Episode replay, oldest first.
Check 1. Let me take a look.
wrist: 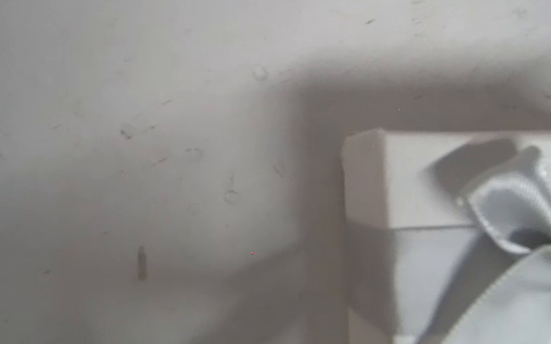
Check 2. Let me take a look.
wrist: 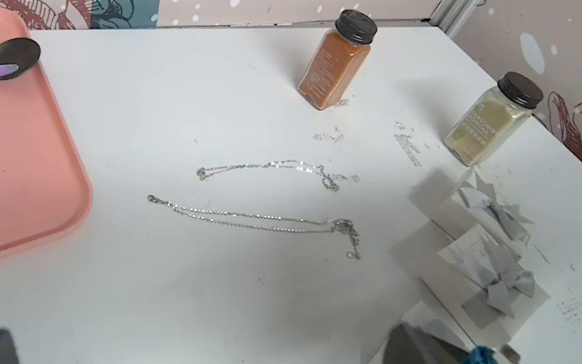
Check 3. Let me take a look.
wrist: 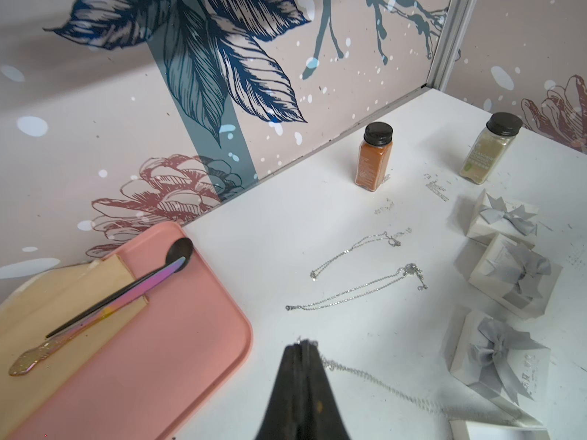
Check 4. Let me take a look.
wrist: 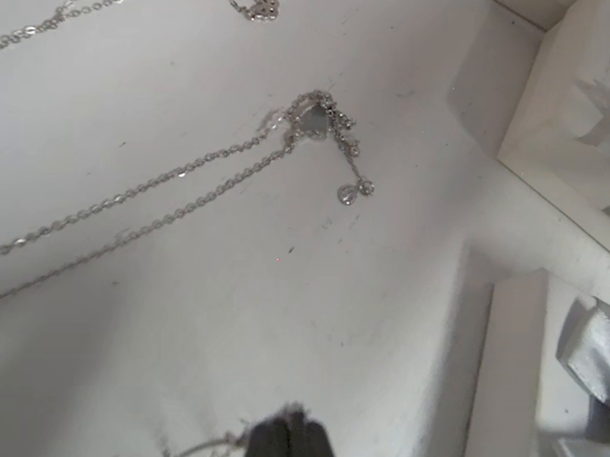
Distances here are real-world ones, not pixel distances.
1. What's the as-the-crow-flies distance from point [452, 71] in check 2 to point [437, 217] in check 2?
About 12.7in
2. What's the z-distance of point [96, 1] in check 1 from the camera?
About 4.7in
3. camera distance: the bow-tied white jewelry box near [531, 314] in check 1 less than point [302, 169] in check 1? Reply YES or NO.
YES
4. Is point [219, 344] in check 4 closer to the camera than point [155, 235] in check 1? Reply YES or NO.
NO
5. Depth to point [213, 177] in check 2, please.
About 16.6in
